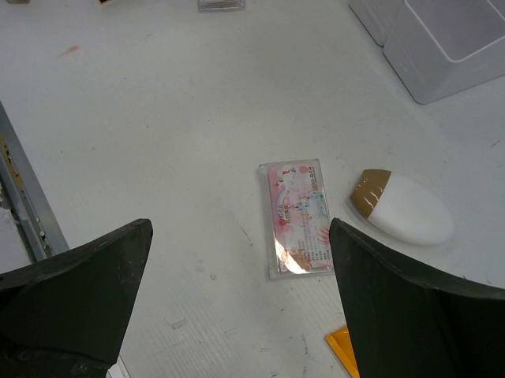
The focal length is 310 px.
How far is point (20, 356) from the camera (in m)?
0.07
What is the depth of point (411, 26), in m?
0.32
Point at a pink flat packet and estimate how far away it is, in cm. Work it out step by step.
Position in the image: (296, 220)
Edge pixels: (290, 162), (302, 274)
Span in the image = √((302 − 290)² + (274 − 162)²) = 113 px
Actual span ≈ 11.3 cm
Depth = focal length × actual span ÷ span in the image = 310 × 11.3 ÷ 113 = 31.0 cm
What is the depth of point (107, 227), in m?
0.32
